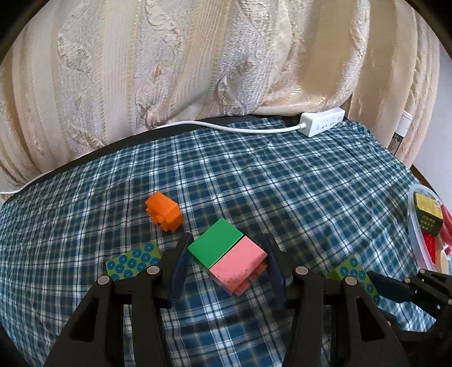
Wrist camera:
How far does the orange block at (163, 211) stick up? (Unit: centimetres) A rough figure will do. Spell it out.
Three centimetres.
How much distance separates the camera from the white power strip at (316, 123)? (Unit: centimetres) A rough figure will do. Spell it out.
Twenty-nine centimetres.
